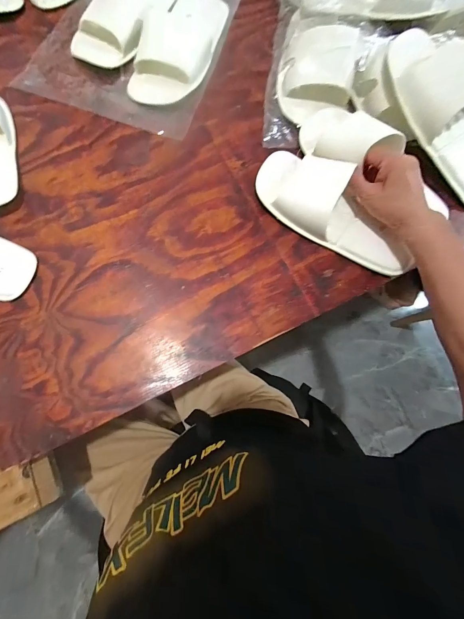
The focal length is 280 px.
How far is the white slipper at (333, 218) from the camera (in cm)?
38.6
